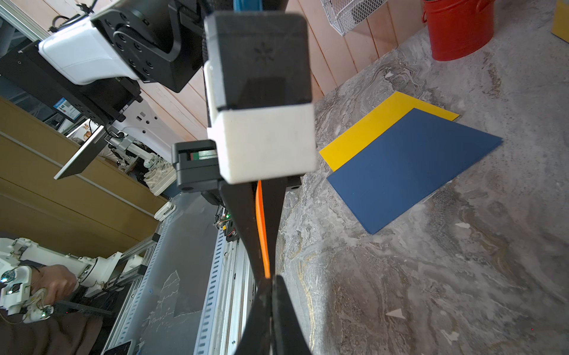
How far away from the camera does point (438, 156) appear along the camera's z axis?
310 mm

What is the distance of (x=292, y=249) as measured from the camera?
1.269 ft

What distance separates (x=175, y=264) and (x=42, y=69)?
54.1cm

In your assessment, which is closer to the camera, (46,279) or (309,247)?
(309,247)

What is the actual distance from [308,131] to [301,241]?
35.0 cm

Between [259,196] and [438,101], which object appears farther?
[438,101]

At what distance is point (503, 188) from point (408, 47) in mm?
414

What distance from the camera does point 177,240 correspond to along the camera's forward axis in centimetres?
72.0

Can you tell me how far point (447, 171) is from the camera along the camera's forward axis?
290 millimetres

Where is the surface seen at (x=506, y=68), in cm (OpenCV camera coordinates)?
(37.6, -16.0, 31.9)

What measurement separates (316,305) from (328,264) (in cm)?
5.9

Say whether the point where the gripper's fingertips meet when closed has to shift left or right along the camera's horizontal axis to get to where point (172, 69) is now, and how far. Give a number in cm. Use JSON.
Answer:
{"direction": "left", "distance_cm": 8.6}

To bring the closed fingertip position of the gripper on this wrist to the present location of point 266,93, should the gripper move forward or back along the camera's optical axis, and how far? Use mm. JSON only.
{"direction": "back", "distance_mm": 38}

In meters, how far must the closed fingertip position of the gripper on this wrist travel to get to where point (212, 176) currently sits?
0.066

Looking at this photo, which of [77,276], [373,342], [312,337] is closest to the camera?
[373,342]

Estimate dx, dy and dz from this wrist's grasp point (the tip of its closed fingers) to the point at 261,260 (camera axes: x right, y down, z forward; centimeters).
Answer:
(-0.8, 0.1, 3.3)

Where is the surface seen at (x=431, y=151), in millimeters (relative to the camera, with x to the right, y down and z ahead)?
(257, -36, 321)

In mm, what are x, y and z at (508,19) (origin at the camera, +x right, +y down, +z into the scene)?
(436, -268, 368)

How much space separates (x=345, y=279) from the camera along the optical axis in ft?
0.975

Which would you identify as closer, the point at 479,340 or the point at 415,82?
the point at 479,340

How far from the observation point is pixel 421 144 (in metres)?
0.339

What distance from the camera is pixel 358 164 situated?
0.398 metres

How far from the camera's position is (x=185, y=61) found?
0.170 metres

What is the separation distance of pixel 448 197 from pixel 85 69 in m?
0.506

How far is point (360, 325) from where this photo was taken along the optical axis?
0.256m

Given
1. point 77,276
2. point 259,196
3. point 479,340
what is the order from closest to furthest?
1. point 259,196
2. point 479,340
3. point 77,276

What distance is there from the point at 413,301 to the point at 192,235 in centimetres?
61.6
